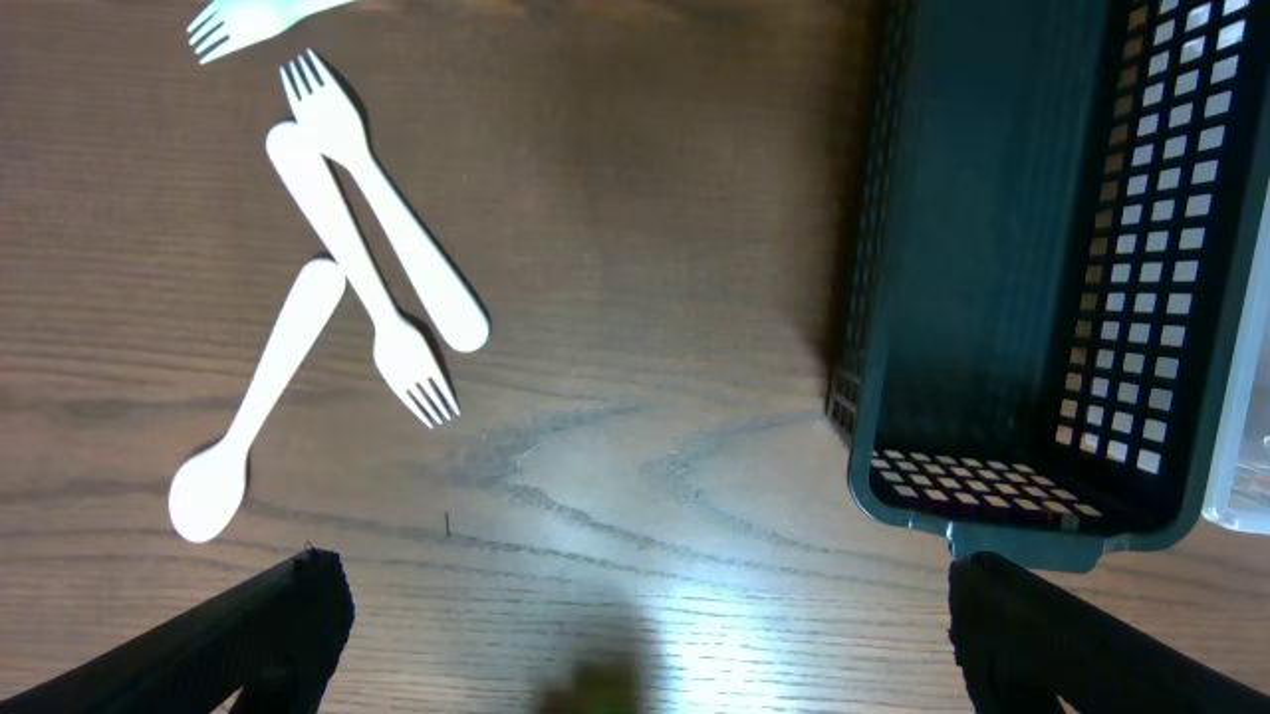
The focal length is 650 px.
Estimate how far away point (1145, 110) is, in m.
0.267
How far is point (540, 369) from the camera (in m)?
0.316
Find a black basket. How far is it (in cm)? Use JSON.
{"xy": [1068, 169], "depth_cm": 30.2}
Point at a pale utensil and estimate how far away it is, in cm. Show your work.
Location: (328, 118)
Endpoints: (291, 63), (480, 345)
Size in pixels = √((480 - 291)² + (345 - 63)²) = 339 px
Physical size ≈ 15.9 cm
Depth = focal length × physical size / size in pixels = 650 × 15.9 / 339 = 30.5 cm
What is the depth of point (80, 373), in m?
0.317
